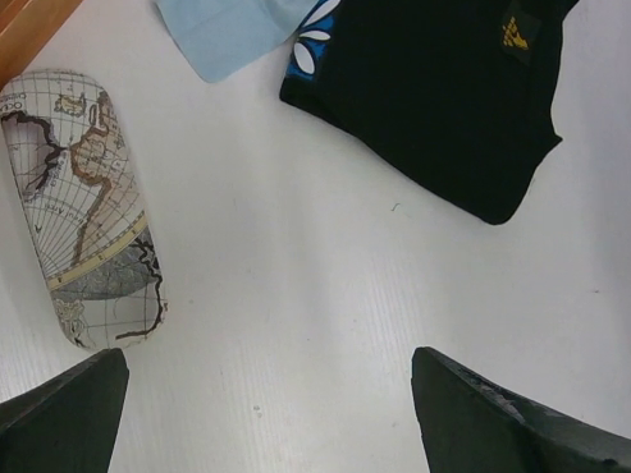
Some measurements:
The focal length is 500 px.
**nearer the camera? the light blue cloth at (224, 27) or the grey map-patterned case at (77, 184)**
the grey map-patterned case

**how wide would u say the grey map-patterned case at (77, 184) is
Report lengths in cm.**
5.9cm

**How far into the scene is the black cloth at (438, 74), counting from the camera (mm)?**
362mm

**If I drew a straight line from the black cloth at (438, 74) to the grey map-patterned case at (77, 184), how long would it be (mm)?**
266mm

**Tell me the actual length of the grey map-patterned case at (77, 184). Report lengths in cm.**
15.3cm

